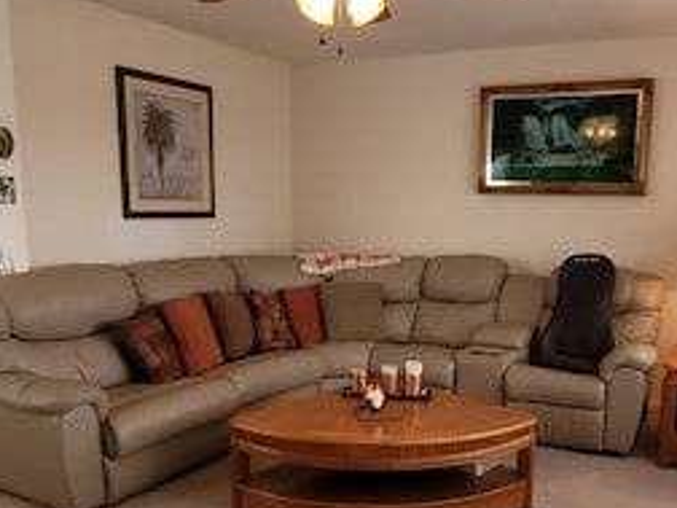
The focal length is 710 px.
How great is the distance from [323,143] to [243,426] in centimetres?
326

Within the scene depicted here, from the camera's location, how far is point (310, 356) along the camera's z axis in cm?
438

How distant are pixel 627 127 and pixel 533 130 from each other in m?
0.63

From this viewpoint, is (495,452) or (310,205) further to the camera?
(310,205)

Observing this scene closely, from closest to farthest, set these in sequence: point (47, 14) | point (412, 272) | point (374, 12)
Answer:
1. point (374, 12)
2. point (47, 14)
3. point (412, 272)

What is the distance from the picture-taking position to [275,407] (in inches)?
130

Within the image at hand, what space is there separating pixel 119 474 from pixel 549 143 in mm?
3419

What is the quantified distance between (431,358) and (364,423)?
4.53 feet

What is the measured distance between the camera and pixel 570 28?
14.3ft

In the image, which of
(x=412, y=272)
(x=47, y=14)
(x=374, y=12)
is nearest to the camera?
(x=374, y=12)

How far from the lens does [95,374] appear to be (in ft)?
12.2

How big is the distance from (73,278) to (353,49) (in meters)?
2.57

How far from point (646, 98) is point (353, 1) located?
262 centimetres

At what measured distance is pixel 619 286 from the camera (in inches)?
170

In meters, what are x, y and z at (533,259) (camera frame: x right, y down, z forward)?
(1.42, 0.05, 4.98)

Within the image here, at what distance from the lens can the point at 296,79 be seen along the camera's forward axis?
19.5 ft

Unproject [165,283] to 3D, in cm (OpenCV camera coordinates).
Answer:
(-99, 20, 434)

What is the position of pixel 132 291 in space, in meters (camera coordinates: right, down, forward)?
(-1.13, 0.23, 4.15)

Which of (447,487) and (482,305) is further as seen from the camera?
(482,305)

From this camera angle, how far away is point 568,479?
3.39m

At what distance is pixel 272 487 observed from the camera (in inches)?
124

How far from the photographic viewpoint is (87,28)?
14.1ft
